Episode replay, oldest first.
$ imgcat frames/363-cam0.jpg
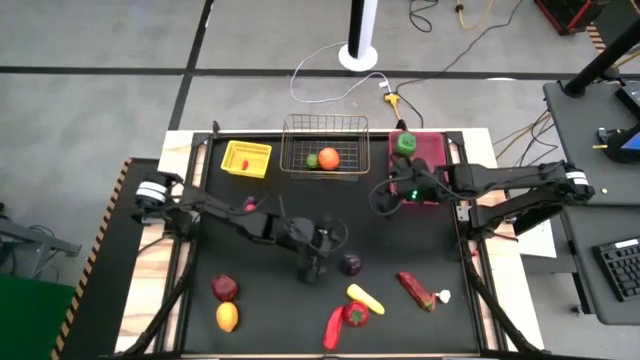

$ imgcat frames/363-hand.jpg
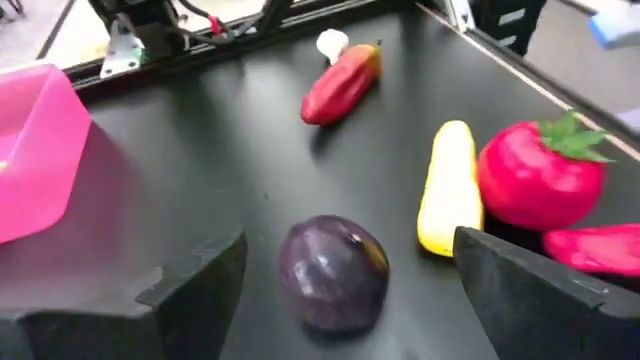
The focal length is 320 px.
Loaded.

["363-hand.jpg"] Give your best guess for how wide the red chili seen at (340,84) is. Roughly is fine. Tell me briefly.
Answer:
The red chili seen at (340,84) is approximately 46 mm in width.
